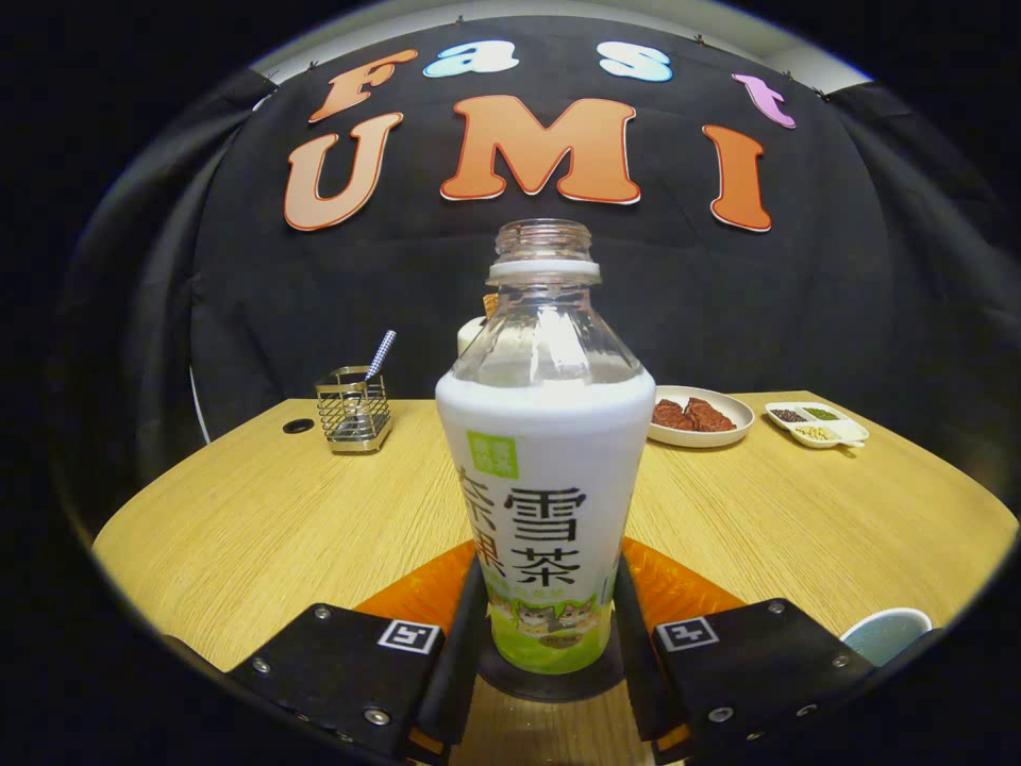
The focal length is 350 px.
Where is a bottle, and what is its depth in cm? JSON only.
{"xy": [544, 389], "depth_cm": 7.2}
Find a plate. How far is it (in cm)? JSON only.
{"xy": [733, 408], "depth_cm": 44.3}
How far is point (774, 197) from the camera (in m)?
0.49
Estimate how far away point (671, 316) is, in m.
0.56
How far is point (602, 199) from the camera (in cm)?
48.5
